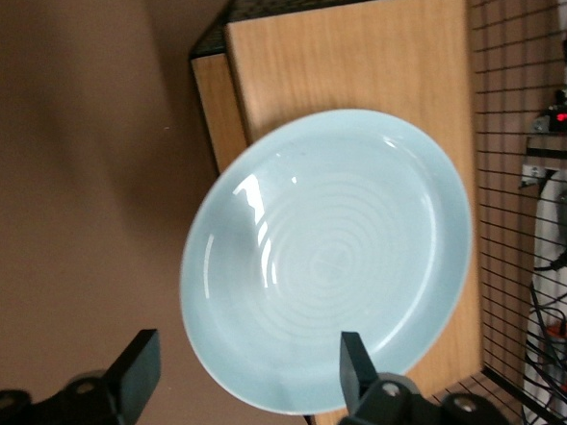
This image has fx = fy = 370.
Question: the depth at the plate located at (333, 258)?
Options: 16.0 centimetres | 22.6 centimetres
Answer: 22.6 centimetres

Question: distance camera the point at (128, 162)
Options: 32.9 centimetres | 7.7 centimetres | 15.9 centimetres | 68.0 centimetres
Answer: 32.9 centimetres

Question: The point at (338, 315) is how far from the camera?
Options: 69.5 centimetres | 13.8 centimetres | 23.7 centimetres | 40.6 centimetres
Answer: 23.7 centimetres

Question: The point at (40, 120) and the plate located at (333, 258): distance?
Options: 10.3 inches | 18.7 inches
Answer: 10.3 inches

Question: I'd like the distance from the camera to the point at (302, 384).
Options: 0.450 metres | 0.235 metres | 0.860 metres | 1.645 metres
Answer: 0.235 metres

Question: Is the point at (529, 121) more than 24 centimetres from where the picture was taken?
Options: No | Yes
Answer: Yes

